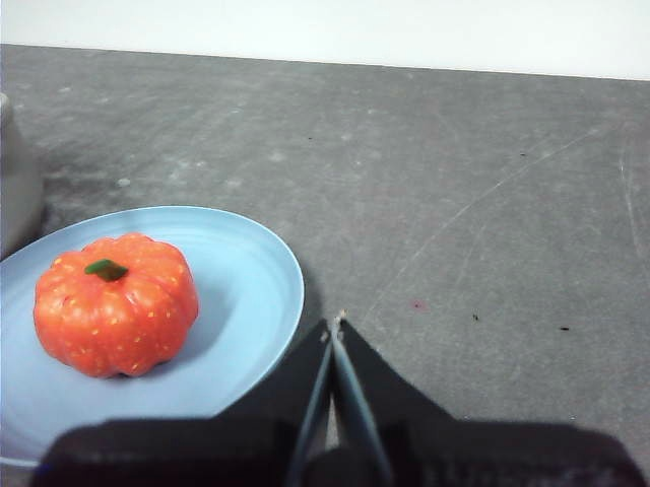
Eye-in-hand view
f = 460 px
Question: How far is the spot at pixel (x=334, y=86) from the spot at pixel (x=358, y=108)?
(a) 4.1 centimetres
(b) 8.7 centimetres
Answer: (b) 8.7 centimetres

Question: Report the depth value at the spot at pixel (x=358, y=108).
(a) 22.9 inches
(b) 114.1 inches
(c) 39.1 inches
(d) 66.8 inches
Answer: (a) 22.9 inches

